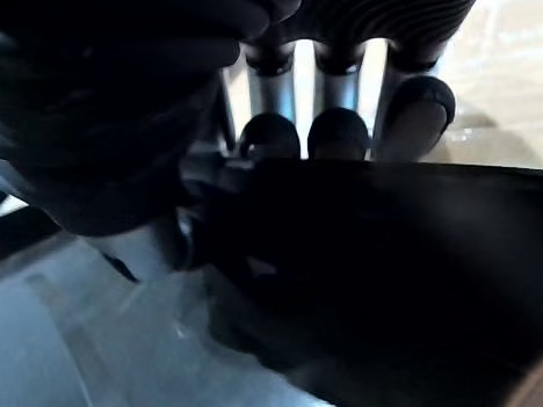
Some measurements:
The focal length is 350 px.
Q: In terms of distance from the camera, does the point at (357, 400) exceed the point at (175, 283)? Format: JSON
A: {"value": false}
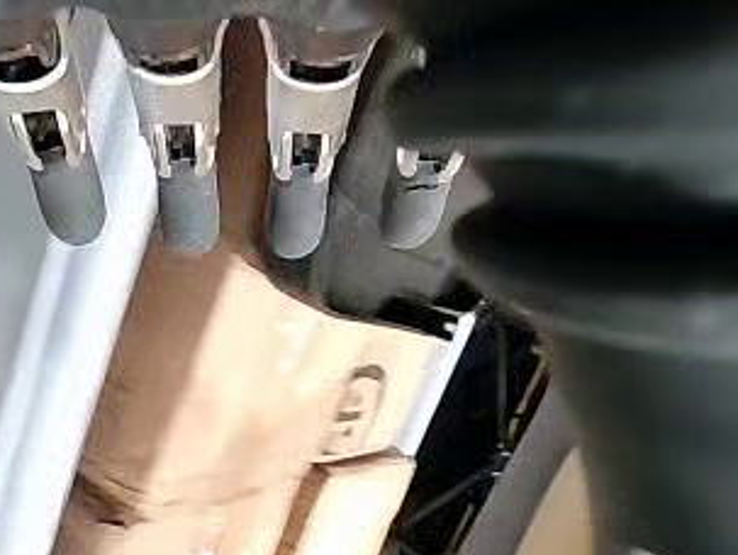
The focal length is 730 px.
Q: In terms of distance from the camera, does the point at (446, 1) exceed the point at (71, 183)? Format: JSON
A: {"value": false}
